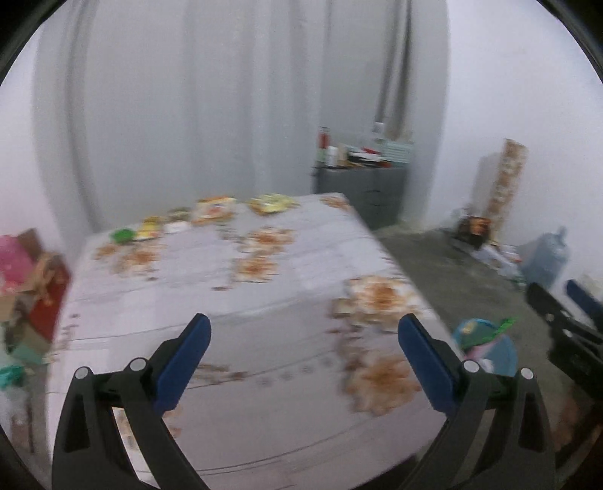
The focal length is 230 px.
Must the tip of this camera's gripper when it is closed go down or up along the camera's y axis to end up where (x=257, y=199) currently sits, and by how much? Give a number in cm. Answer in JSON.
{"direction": "up", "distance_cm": 16.8}

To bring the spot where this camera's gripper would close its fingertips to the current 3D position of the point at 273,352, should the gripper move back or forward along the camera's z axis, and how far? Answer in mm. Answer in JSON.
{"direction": "forward", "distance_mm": 127}

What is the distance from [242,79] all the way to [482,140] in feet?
5.273

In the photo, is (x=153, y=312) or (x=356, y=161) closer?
(x=153, y=312)

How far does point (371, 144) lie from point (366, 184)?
1.086 feet

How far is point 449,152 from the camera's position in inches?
43.99

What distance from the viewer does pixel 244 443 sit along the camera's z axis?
16.5 cm

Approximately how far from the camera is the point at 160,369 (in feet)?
0.204

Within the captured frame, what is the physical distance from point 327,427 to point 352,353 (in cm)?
9.7

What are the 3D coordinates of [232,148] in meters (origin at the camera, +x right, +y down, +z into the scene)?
(-0.327, -0.498, 0.984)

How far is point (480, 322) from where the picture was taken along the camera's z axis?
1.892 ft

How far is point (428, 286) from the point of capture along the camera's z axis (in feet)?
3.298

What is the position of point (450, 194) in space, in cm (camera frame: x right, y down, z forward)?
(102.3, -41.1, 132.3)

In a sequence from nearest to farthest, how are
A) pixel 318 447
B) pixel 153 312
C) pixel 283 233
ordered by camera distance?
pixel 318 447
pixel 153 312
pixel 283 233

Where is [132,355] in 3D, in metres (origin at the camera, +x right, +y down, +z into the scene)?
(-0.225, 0.135, 0.226)

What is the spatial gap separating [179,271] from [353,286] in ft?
0.964

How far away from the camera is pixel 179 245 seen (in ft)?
1.407

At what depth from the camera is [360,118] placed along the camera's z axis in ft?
4.006

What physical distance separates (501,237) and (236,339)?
5.781 feet

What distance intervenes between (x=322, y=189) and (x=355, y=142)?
0.450 m

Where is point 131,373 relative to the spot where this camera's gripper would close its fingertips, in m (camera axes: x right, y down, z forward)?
(-0.058, 0.006, -0.075)

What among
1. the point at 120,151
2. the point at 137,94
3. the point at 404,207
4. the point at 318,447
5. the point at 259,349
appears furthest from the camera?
the point at 404,207

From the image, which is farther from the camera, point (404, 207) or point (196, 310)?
point (404, 207)

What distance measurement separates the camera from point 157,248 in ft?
1.378

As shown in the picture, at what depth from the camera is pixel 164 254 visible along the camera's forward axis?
0.404 metres

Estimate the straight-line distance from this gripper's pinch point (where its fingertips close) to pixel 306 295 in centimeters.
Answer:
20.4

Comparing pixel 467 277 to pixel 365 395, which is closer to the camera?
pixel 365 395
